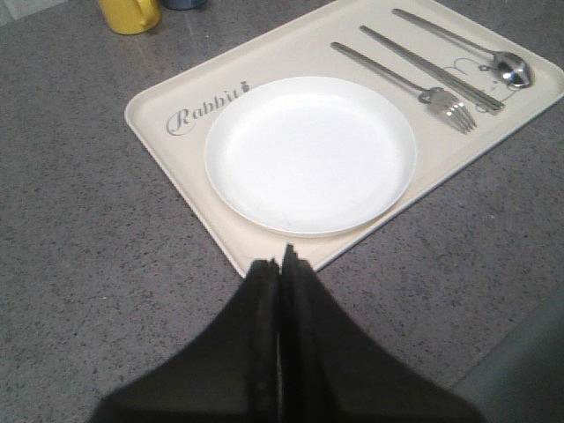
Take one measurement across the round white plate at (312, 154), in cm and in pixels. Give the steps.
Real size ≈ 18.2 cm
Edge pixels: (205, 156), (415, 156)
Size in pixels = 415 - 205 = 210 px
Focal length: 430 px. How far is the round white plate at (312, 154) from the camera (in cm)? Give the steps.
Distance from the camera = focal length · real size / size in pixels = 430 · 18.2 / 210 = 37.3 cm
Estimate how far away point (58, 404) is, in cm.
28.4
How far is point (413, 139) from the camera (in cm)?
37.7
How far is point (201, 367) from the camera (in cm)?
6.7
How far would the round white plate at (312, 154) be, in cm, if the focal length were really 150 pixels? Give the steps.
Distance from the camera = focal length · real size / size in pixels = 150 · 18.2 / 210 = 13.0 cm
